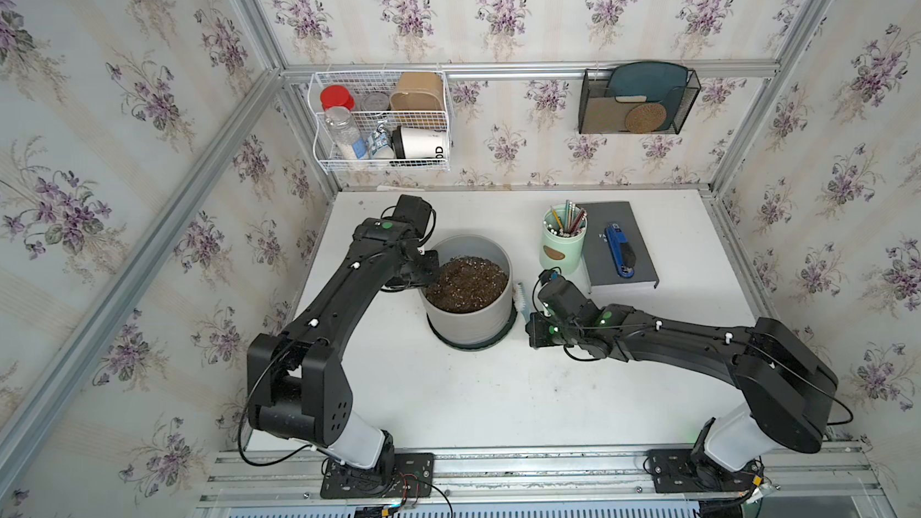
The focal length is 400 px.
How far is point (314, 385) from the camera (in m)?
0.423
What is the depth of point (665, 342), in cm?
54.4
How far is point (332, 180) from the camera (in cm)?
120.7
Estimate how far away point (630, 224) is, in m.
1.106
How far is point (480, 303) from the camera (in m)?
0.864
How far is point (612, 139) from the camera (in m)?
1.161
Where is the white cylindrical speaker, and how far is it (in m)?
(407, 142), 0.942 m
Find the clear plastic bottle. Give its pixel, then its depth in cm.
(344, 134), 92.6 cm
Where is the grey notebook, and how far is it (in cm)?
(616, 253), 101.0 cm
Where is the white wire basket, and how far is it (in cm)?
(362, 124), 95.8 cm
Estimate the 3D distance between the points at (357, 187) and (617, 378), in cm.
92.6
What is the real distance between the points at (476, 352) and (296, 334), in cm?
49.2
